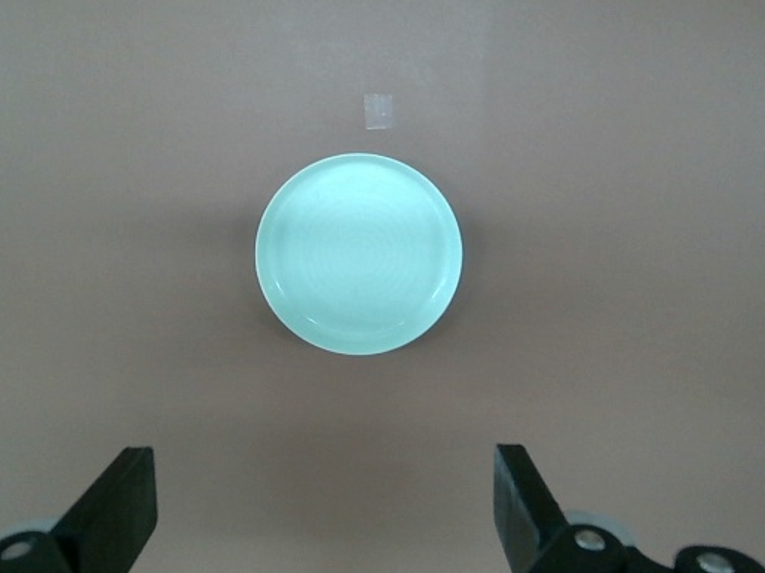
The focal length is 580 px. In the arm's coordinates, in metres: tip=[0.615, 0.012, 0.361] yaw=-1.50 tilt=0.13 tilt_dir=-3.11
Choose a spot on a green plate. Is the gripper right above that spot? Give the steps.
Green plate: pixel (358, 253)
Going straight down, the gripper lands at: (351, 221)
Error right in the image ≈ 0.006 m
Error up in the image ≈ -0.029 m
Image right, in the arm's axes = (cos(yaw), sin(yaw)) = (cos(-1.50), sin(-1.50)) = (0.071, -0.997)
Image up, in the arm's axes = (-sin(yaw), cos(yaw)) = (0.997, 0.071)
Move = error right × image right + error up × image up = 0.006 × (0.071, -0.997) + (-0.029) × (0.997, 0.071) = (-0.028, -0.008) m
Target = tip + move = (0.615, 0.012) + (-0.028, -0.008) = (0.587, 0.004) m
Length of the move = √((-0.028)² + (-0.008)²) = 0.029 m
Lined up (within 0.02 m)? 0.029 ≥ 0.02, so no
